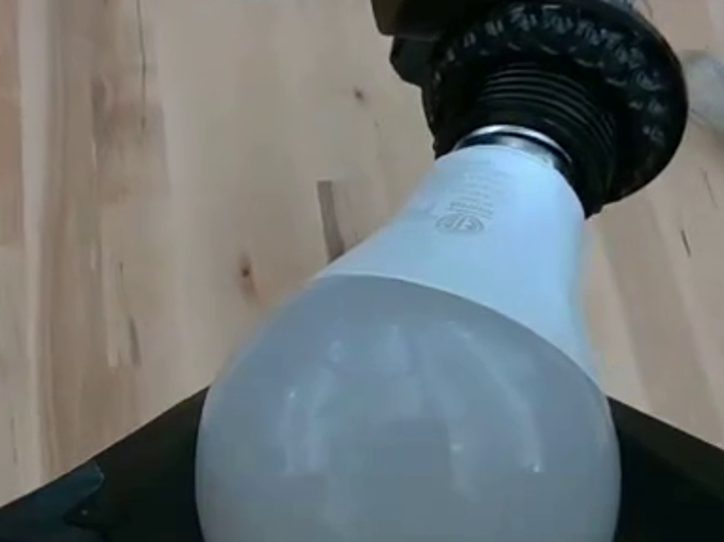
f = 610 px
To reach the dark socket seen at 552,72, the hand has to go right.
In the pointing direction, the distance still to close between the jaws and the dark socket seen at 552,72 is 7.5 centimetres.
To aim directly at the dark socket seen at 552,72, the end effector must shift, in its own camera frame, up.
